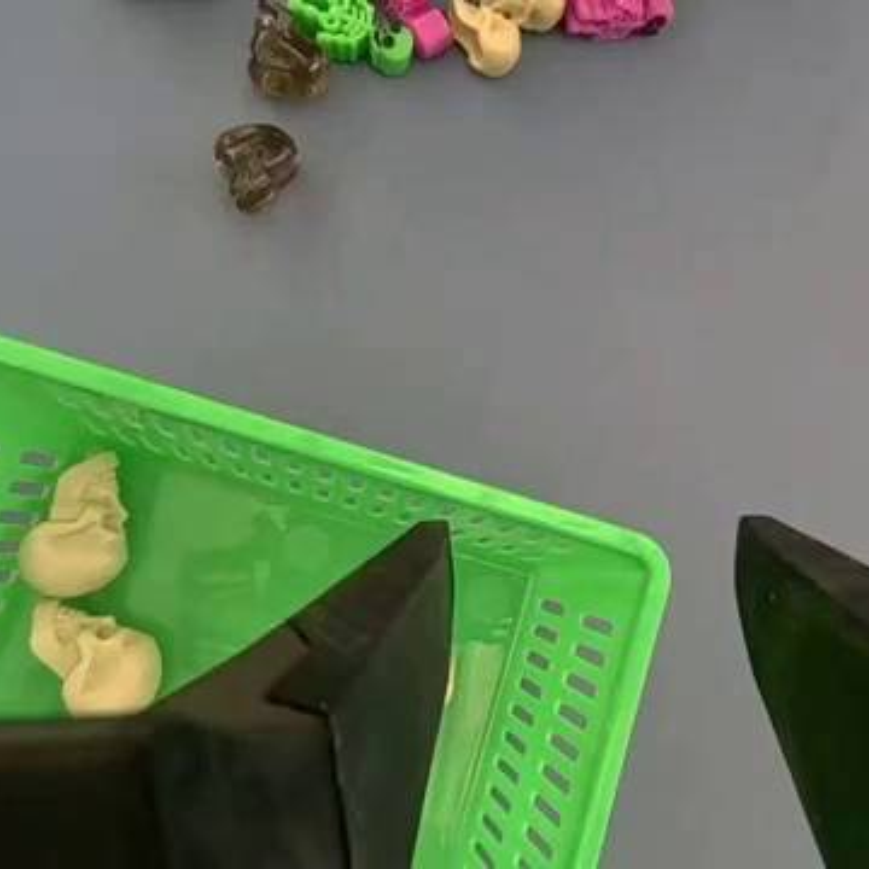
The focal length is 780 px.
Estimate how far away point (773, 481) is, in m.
0.236
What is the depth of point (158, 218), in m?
0.206
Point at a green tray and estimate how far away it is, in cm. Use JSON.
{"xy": [208, 580], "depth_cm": 19.9}
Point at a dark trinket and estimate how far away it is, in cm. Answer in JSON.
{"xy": [254, 165], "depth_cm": 20.2}
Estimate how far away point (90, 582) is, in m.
0.179
